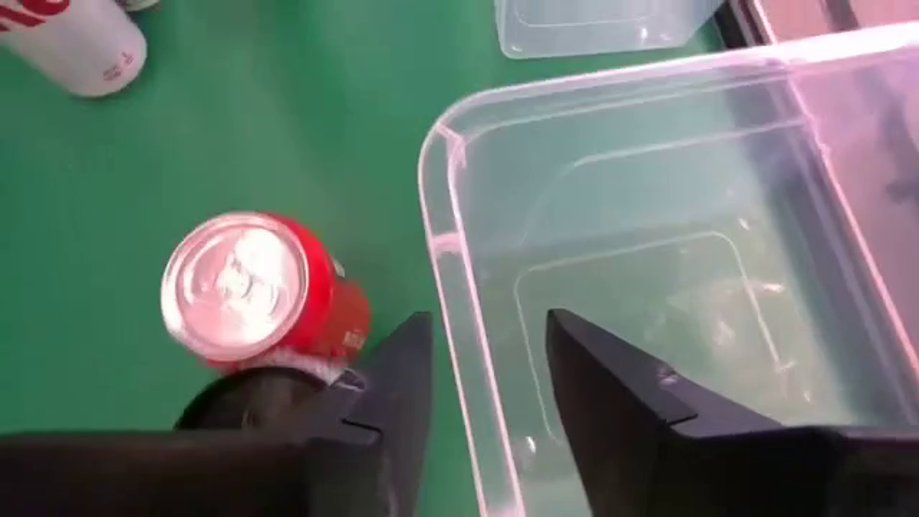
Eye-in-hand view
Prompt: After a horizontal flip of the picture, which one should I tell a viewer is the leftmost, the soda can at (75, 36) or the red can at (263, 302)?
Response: the red can

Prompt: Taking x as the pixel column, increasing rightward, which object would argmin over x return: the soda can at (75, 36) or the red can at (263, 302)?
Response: the soda can

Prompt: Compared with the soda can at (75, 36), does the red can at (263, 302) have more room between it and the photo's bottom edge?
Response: no

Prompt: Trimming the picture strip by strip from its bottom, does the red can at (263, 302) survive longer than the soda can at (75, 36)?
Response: no

